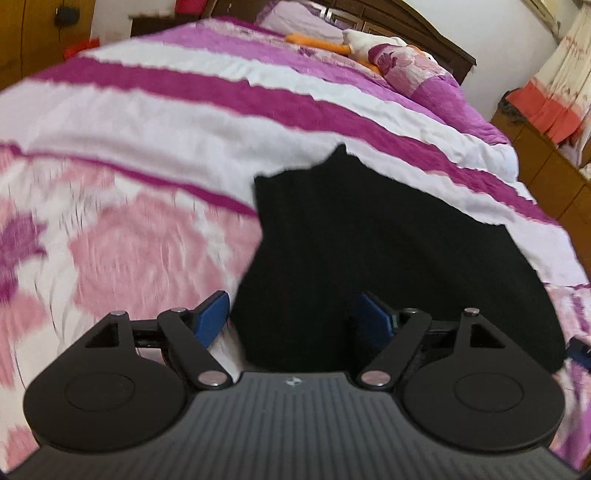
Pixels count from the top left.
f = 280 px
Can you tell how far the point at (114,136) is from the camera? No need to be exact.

9 in

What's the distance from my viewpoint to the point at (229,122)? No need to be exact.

12 in

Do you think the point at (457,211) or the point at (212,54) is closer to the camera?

the point at (457,211)

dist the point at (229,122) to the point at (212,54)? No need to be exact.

21 in

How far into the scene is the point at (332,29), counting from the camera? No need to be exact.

51 in

